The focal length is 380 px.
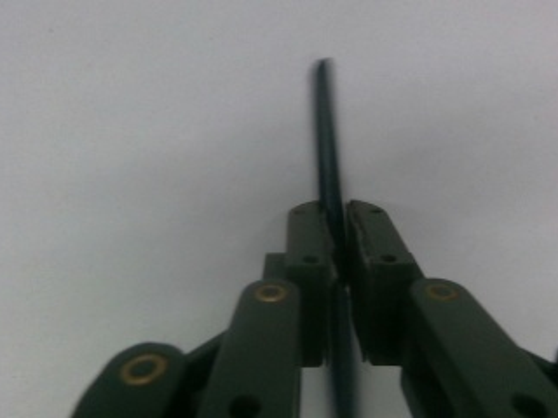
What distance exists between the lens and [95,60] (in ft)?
0.334

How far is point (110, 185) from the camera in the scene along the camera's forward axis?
0.106 metres

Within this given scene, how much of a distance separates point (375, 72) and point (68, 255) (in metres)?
0.099

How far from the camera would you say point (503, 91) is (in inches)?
4.00

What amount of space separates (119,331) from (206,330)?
2.5 centimetres

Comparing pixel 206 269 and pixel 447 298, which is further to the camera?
pixel 206 269

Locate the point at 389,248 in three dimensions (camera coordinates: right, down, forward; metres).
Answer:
(0.022, 0.008, 0.074)

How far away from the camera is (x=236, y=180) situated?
0.106m

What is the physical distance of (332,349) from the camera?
9.5 cm

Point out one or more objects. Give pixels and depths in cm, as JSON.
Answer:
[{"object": "thin dark pencil", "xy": [325, 131], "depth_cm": 10.3}]

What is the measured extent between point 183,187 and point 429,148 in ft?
0.228

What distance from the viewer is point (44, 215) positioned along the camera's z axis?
10.8 cm

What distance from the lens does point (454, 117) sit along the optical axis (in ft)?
0.337

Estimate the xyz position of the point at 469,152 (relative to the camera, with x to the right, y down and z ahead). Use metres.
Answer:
(0.054, -0.016, 0.104)

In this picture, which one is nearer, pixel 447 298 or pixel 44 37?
pixel 447 298

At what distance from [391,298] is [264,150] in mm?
53

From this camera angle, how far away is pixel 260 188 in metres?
0.106
